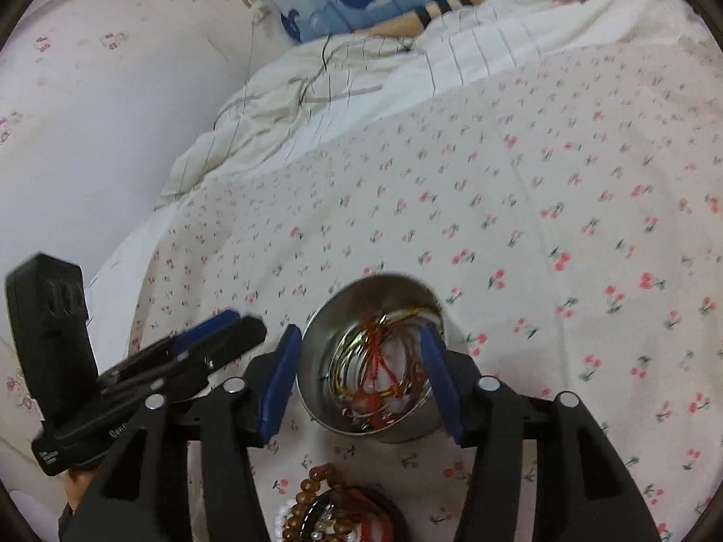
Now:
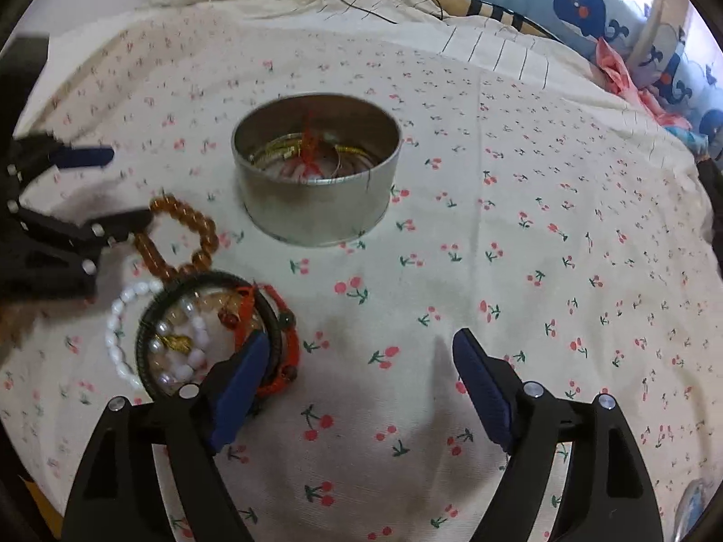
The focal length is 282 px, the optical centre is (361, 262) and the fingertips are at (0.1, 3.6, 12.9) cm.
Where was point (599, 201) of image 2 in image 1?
[674, 177]
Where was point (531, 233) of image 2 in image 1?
[626, 313]
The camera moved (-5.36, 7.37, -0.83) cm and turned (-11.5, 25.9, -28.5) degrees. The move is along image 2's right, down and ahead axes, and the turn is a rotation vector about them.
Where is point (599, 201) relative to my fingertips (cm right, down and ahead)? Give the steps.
In image 1: (674, 177)
Lens distortion: too large to triangulate
Depth by eye ≈ 19.8 cm
Right of the camera ≈ 23.5 cm
Down from the camera ≈ -6.0 cm
From the fingertips = (right, down, depth) − fingertips = (23.5, -6.0, 19.8) − (0.1, 3.6, 12.9) = (23.4, -9.6, 6.9) cm
Would the fingertips close on that exact spot? no
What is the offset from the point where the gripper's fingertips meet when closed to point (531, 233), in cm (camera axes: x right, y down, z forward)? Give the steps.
In image 1: (626, 313)
Lens distortion: too large to triangulate
Depth by eye ≈ 16.8 cm
Right of the camera ≈ 11.7 cm
Down from the camera ≈ -2.0 cm
From the fingertips = (right, down, depth) − fingertips = (11.7, -2.0, 16.8) − (0.1, 3.6, 12.9) = (11.6, -5.6, 3.9) cm
Would the fingertips close on that exact spot? no
